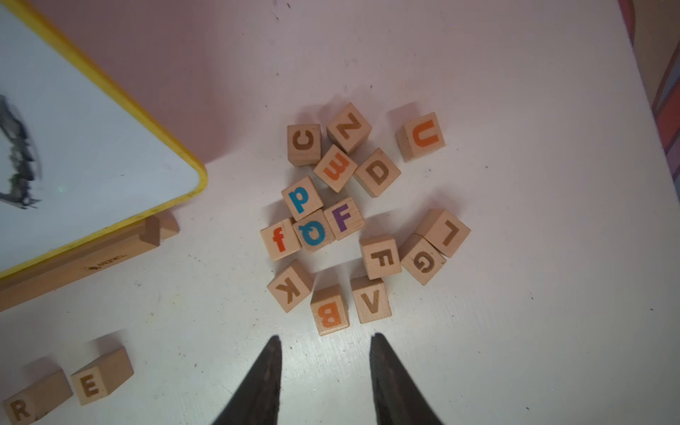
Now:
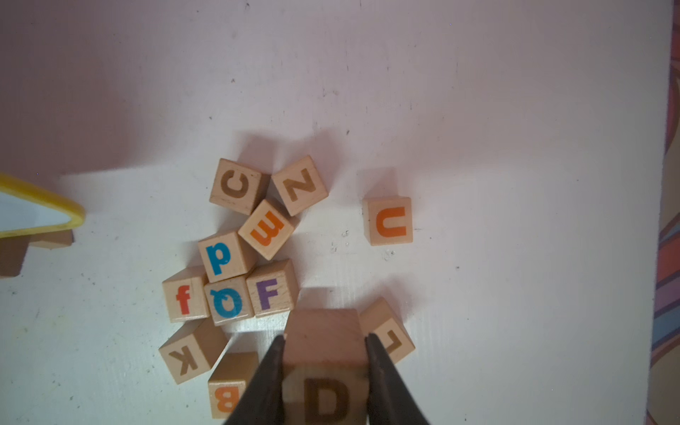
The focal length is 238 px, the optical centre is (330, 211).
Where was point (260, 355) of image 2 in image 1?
[344, 284]
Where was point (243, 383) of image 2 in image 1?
[339, 297]
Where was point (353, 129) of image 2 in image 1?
[375, 82]
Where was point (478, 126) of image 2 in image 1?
[470, 53]
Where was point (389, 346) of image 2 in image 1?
[449, 235]
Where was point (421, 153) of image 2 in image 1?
[431, 86]
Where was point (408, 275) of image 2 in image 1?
[447, 184]
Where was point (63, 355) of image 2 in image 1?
[184, 328]
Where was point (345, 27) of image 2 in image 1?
[351, 12]
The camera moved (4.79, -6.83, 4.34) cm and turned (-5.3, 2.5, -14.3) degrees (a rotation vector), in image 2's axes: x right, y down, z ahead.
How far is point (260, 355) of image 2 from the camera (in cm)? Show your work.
Match in image 1: (344, 284)
Lens distortion: small, but non-square pixels can throw off triangulation
Estimated depth: about 20.5 cm
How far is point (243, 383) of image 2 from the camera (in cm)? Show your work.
Match in image 1: (339, 297)
Lens distortion: small, but non-square pixels can throw off triangulation
Estimated depth: about 17.8 cm
